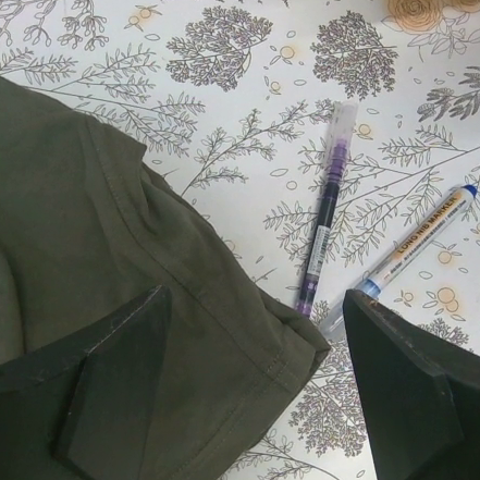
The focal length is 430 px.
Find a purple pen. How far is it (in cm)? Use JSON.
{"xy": [323, 222], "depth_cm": 25.7}
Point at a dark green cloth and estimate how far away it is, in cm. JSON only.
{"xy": [84, 232], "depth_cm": 22.3}
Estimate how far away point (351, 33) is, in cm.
28.7
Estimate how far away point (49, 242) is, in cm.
22.4
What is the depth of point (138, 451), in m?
0.11
